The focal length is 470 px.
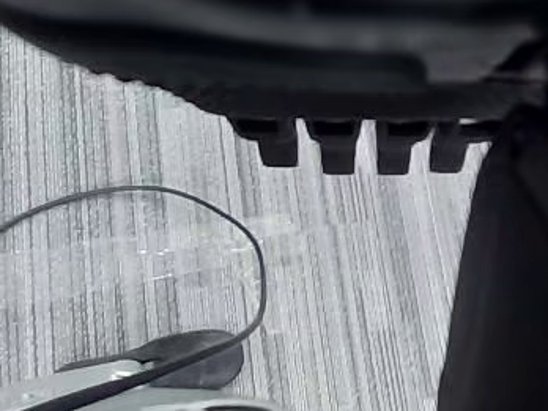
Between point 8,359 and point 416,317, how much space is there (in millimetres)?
506

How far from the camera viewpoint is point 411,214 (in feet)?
2.269

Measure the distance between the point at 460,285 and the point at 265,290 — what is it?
604 mm

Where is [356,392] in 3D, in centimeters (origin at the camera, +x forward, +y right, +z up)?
(65.4, 11.5, -26.1)

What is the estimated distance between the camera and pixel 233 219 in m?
0.658

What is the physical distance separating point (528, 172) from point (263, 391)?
64.6 cm

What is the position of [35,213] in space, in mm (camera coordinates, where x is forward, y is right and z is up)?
(635, -278, -8)

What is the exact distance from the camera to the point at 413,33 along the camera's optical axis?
4.3cm

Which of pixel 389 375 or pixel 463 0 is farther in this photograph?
pixel 389 375

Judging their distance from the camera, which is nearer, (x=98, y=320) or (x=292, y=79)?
(x=292, y=79)

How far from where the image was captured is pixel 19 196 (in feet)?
2.088

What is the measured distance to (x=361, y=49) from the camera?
0.046 m

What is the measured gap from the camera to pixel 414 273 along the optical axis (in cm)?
68.2

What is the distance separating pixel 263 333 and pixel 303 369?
0.073 metres

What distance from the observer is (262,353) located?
643mm

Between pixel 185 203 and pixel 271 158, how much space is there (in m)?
0.541

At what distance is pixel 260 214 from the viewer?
2.176ft

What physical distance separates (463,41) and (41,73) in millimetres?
703

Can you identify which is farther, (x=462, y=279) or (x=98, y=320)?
(x=98, y=320)

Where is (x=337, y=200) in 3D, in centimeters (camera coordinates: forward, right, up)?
(68.0, 9.2, 0.6)

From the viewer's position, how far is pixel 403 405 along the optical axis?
2.168ft
